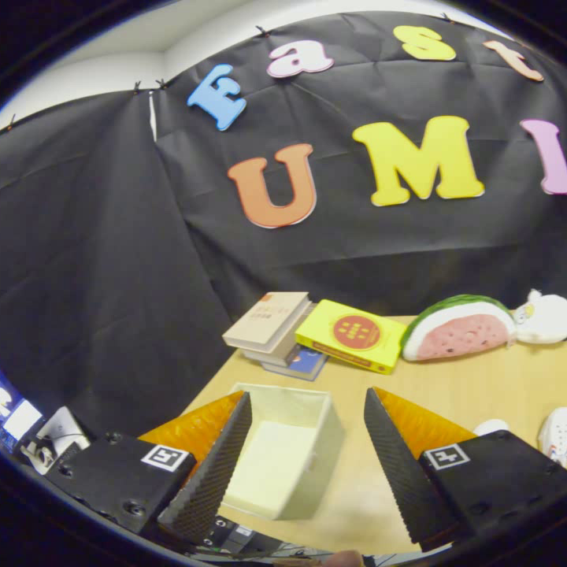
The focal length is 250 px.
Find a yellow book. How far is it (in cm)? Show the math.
Pixel: (343, 331)
Opposite edges: (304, 320), (400, 351)
Size in pixels = √((400 − 304)² + (351 − 320)²) = 101 px
Actual size ≈ 26.2 cm
Depth = focal length × actual size / size in pixels = 250 × 26.2 / 101 = 64.9 cm
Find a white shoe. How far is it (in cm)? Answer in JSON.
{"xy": [490, 426], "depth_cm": 32.1}
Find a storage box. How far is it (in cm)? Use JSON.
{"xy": [287, 459], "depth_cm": 39.6}
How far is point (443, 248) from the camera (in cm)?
71.8
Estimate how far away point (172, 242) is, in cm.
90.8
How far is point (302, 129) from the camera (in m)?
0.66
